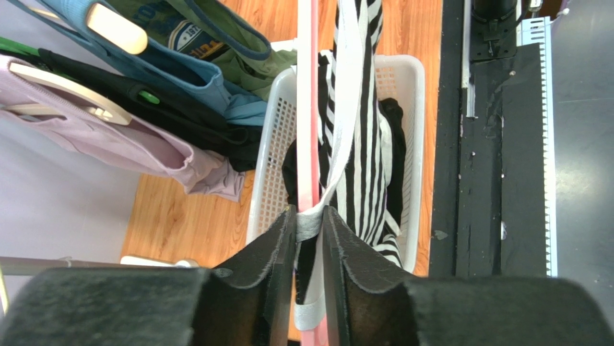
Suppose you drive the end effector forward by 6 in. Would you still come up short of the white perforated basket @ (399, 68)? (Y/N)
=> Y
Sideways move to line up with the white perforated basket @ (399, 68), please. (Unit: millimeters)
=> 138 mm right, approximately.
